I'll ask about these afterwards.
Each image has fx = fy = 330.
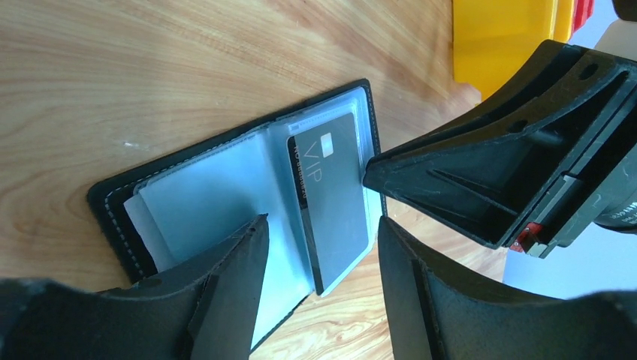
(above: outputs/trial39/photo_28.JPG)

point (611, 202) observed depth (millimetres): 150
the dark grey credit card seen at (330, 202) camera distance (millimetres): 163
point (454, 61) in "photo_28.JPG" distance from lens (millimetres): 299
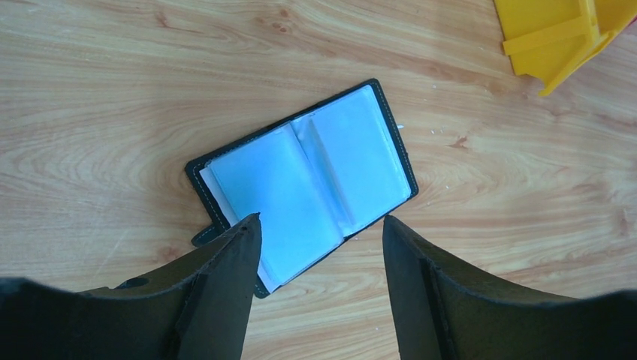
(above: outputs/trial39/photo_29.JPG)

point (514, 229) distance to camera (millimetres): 352
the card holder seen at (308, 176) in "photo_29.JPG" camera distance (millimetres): 228
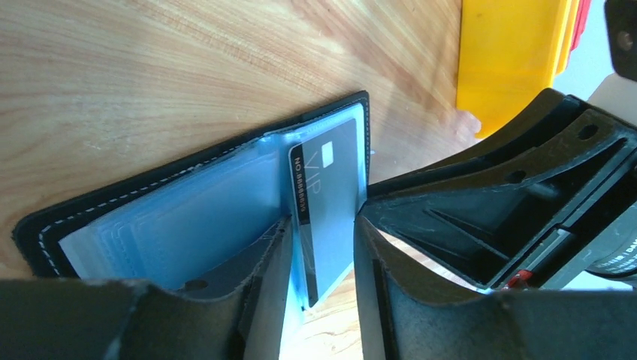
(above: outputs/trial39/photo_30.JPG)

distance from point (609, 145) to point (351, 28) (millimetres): 125
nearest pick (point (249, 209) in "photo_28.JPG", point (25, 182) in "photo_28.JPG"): point (25, 182) in "photo_28.JPG"
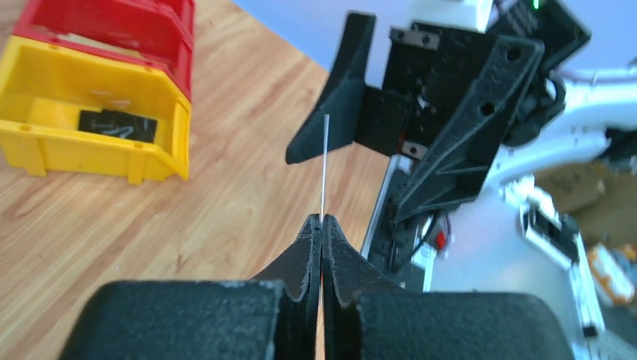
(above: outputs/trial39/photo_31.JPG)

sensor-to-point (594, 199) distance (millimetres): 2858
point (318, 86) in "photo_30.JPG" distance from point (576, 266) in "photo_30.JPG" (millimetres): 151
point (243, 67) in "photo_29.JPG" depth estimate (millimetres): 212
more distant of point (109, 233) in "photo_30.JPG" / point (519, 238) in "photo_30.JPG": point (519, 238) in "photo_30.JPG"
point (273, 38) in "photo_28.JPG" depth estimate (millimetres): 146
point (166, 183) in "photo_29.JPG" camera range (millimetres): 196
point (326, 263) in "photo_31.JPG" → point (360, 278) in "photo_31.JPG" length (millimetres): 15
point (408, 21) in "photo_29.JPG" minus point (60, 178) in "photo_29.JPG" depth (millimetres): 98
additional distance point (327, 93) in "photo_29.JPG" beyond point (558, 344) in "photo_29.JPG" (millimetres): 198
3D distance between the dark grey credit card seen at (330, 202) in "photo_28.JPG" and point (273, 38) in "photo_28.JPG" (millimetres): 81
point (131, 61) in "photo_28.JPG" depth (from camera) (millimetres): 105
